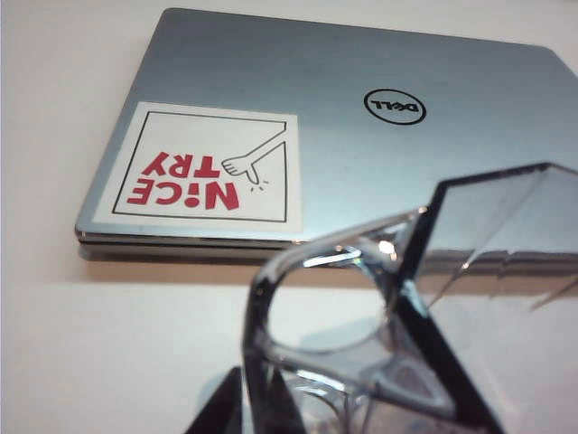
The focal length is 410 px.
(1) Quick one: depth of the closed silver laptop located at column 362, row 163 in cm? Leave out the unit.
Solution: 22
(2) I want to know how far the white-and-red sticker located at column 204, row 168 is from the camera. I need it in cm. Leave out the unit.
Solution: 20
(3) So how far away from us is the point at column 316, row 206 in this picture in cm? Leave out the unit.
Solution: 20
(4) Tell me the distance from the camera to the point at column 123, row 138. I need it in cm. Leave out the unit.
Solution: 21
